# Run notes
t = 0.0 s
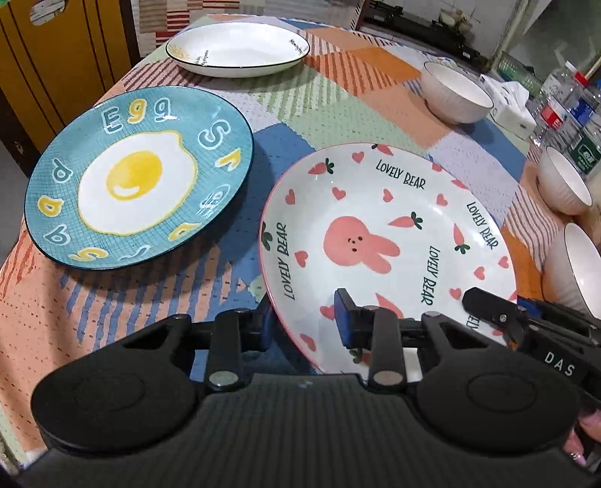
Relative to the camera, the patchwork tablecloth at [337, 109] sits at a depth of 311 mm.
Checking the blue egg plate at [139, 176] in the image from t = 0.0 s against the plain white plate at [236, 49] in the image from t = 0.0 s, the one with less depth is the blue egg plate.
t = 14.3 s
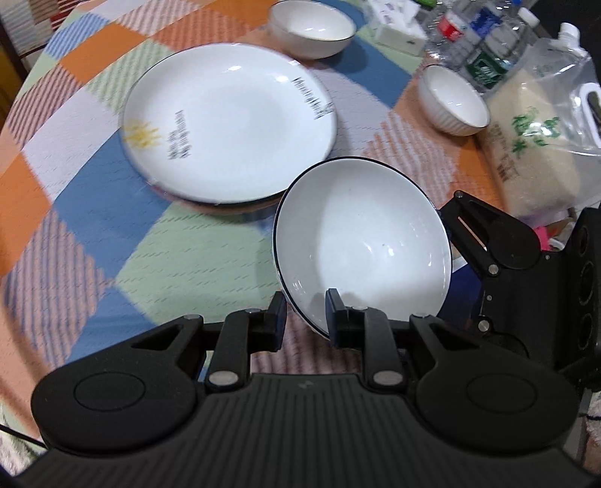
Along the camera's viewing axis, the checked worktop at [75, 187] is 222 mm out.
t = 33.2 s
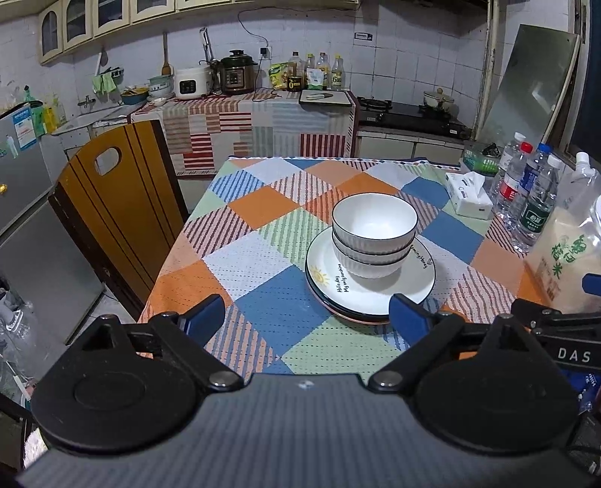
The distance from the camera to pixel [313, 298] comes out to 430 mm.
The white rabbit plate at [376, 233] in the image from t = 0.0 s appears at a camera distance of 211 mm.
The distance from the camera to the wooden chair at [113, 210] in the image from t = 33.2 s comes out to 557 mm.
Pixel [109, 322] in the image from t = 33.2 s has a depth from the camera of 79 mm.
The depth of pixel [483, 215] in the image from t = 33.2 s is 589 mm.
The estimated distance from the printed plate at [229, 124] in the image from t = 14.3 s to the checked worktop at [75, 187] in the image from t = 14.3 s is 182 mm.
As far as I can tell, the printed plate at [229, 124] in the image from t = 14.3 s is 258 mm from the camera.
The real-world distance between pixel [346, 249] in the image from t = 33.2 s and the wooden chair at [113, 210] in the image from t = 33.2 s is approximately 547 mm.
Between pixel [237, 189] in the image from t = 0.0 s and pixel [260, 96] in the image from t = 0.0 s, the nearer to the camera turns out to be pixel [237, 189] in the image from t = 0.0 s.
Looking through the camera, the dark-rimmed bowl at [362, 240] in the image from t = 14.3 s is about 185 mm away.
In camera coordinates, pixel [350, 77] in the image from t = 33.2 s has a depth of 1658 mm.
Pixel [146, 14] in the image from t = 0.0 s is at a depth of 929 mm.
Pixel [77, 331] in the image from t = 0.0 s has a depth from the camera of 131 mm.
